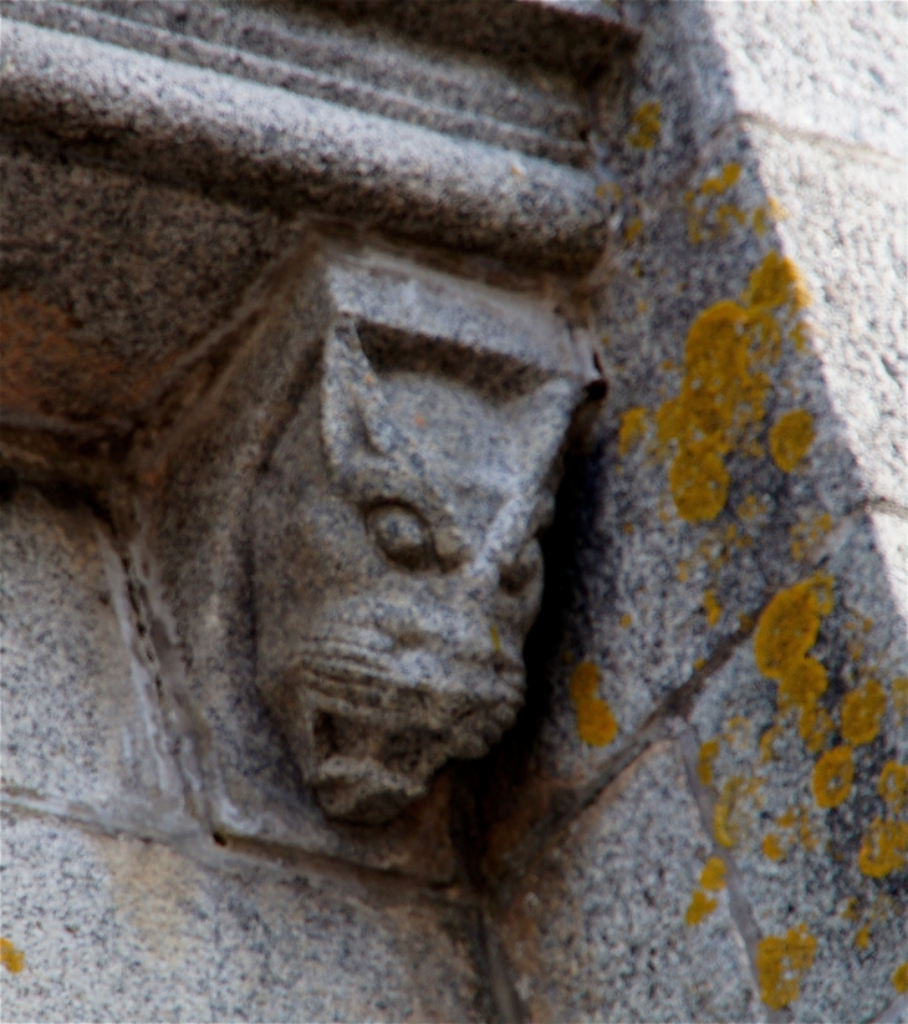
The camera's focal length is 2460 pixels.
**am i right that the spot at (824, 612) is further from camera than the spot at (547, 222)
(Y/N)**
N

**Range to the stone corbel at (371, 525)? Roughly is fine.**
about 1.4 metres

**Give me the range from the camera to the spot at (719, 179). Roughly is fine.**
about 1.4 metres

